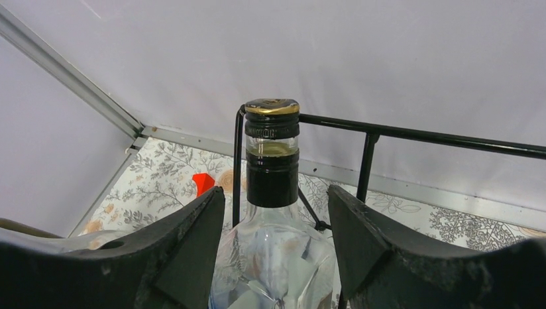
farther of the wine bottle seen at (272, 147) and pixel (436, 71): pixel (436, 71)
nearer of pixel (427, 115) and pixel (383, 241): pixel (383, 241)
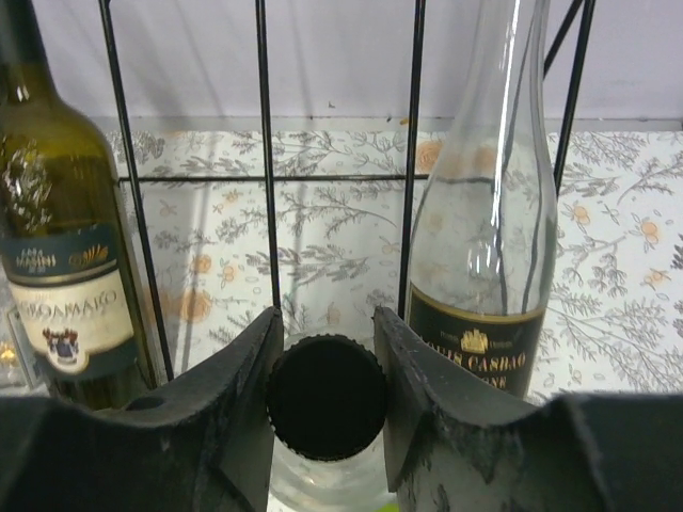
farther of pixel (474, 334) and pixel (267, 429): pixel (474, 334)
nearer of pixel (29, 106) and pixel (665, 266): pixel (29, 106)
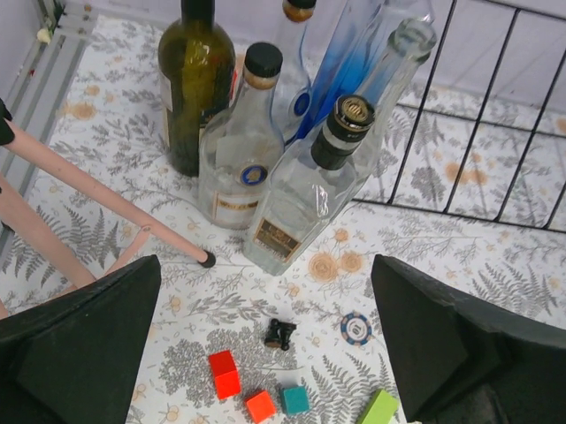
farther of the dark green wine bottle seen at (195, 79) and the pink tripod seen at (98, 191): dark green wine bottle
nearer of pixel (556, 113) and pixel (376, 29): pixel (376, 29)
